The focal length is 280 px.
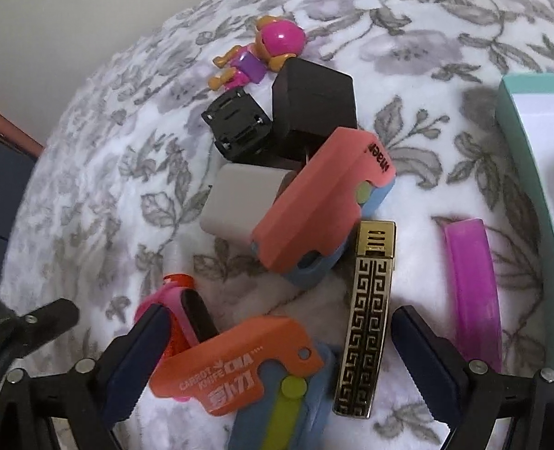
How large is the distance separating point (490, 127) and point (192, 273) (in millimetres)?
197

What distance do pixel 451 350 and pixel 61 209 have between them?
0.44m

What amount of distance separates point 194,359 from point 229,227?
64 mm

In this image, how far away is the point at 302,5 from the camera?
23.4cm

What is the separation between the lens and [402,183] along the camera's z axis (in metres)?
0.13

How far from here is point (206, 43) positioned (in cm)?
28.8

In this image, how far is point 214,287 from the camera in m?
0.16

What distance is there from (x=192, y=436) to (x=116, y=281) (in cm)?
13.4

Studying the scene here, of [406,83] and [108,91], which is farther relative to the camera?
[108,91]

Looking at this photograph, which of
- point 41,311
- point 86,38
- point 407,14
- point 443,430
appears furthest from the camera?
point 86,38

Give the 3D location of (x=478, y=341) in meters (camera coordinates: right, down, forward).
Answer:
(0.081, 0.047, 0.086)

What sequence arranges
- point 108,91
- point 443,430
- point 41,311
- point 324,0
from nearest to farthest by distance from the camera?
point 443,430, point 41,311, point 324,0, point 108,91

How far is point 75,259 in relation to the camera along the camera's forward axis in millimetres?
247

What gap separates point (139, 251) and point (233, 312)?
10.1 centimetres

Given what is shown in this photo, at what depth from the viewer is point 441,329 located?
0.10 m

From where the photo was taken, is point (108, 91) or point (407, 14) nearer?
point (407, 14)

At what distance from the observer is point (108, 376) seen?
0.206ft

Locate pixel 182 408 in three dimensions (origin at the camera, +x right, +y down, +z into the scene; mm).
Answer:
(-57, 110, 138)

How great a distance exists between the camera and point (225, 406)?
3.74 inches

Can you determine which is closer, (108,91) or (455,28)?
(455,28)

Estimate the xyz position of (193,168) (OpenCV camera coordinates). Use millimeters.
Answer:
(-62, -42, 203)

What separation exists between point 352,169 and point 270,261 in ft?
0.16

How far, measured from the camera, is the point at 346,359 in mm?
98
